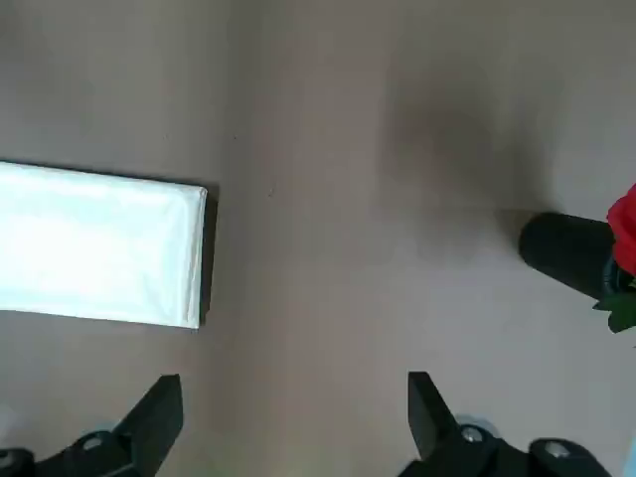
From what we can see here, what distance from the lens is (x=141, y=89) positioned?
22.53 inches

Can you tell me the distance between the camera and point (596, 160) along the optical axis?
0.599m

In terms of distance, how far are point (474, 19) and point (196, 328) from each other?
0.647 meters

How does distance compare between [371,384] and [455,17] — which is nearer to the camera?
[455,17]

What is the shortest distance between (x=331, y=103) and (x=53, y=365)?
2.100ft

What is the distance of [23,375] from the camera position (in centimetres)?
65.9

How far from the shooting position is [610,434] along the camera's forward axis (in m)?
0.691

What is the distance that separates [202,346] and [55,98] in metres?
0.447

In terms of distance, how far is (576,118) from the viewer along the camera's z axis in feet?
1.926

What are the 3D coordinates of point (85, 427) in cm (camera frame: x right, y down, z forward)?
(-41.5, 33.4, 67.9)

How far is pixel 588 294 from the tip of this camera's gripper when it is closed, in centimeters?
46.4

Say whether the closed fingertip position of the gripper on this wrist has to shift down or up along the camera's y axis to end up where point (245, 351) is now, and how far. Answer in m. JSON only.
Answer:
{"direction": "down", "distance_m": 0.135}

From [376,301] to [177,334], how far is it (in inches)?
13.37

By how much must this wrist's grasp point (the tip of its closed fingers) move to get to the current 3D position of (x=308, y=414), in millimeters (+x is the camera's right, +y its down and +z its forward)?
(-10, 254, 522)

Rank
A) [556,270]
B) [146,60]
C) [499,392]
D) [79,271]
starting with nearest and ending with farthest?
[556,270], [146,60], [79,271], [499,392]

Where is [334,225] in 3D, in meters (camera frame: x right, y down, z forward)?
(0.024, -0.024, 0.614)

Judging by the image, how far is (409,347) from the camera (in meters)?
0.656

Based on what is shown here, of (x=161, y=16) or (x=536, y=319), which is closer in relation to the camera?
(x=161, y=16)

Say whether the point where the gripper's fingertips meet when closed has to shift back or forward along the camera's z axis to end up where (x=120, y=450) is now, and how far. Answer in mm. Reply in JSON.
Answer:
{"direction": "back", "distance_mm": 53}

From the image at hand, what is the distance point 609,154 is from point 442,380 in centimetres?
45.4

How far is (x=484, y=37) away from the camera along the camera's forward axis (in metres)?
0.563

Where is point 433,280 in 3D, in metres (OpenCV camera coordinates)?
(0.189, 0.067, 0.634)

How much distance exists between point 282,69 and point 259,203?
0.203 meters

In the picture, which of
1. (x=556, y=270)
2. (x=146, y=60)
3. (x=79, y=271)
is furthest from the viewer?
(x=79, y=271)

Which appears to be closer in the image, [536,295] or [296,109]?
[296,109]

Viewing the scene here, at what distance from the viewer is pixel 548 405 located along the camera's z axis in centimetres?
68.0

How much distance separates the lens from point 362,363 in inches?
26.00
